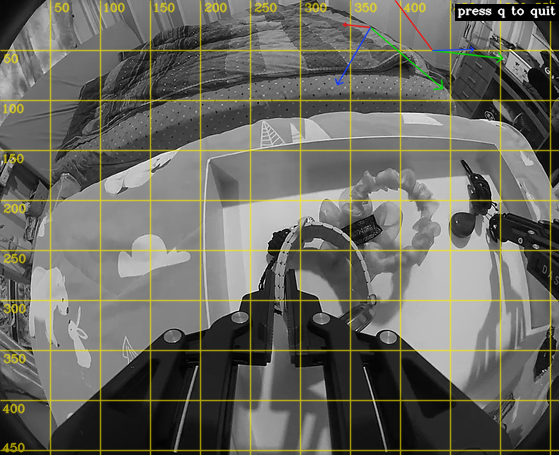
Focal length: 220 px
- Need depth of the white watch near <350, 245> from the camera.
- 12.9 cm
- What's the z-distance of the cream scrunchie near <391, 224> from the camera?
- 14.1 cm
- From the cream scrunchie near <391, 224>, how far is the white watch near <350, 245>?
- 4.1 cm
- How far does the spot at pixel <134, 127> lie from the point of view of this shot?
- 70.1 cm
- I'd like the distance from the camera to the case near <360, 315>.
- 10.4 cm
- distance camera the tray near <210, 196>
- 14.5 cm
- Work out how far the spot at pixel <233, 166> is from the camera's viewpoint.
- 16.1 cm
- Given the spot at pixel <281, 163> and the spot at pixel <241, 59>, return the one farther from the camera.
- the spot at pixel <241, 59>
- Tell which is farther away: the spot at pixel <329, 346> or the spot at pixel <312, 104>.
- the spot at pixel <312, 104>
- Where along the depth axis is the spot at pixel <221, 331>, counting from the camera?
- 6.8 cm
